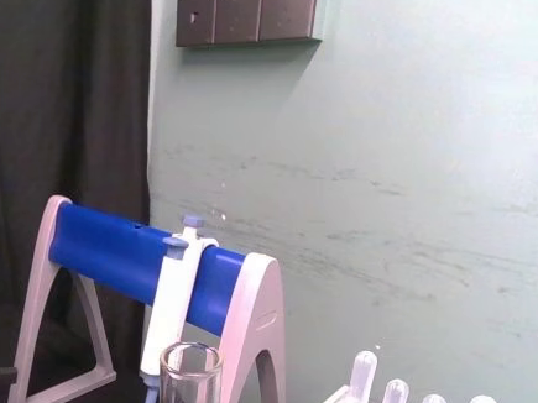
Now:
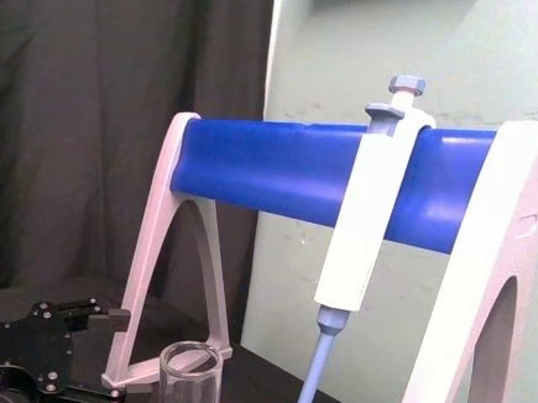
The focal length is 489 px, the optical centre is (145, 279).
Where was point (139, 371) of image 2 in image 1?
[35, 402]
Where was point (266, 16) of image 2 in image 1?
[143, 67]
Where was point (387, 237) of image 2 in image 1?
[189, 322]
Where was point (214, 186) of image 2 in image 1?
[79, 263]
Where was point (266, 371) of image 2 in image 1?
[143, 390]
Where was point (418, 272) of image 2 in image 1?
hidden
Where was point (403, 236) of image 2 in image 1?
[197, 321]
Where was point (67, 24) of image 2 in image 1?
out of view
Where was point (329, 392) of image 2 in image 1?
hidden
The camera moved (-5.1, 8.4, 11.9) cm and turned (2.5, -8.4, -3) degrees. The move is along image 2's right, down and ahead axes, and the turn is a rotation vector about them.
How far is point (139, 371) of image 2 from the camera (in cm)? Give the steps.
Match in image 1: (35, 402)
Lens distortion: small
Without the rotation = (35, 402) rotated by (-2.5, 8.4, 3) degrees = (101, 418)
Disparity in y = 418 - 371 = 47 px
Pixels from centre = 418 - 279 = 139 px
Depth = (focal length * move down - pixels from centre * move ahead) / disparity = (489 * 8.4 - 139 * 11.9) / 47 = (4107.6 - 1654.1) / 47 = 2453.5 / 47 = 52.2 cm
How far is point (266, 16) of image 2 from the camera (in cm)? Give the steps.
Match in image 1: (143, 67)
Lens distortion: small
Without the rotation = (143, 67) rotated by (-2.5, 8.4, 3) degrees = (225, 92)
Disparity in y = 92 - 16 = 76 px
Pixels from centre = 92 - 279 = -187 px
Depth = (focal length * move down - pixels from centre * move ahead) / disparity = (489 * 8.4 - (-187) * 11.9) / 76 = (4107.6 - (-2225.3)) / 76 = 6332.9 / 76 = 83.3 cm
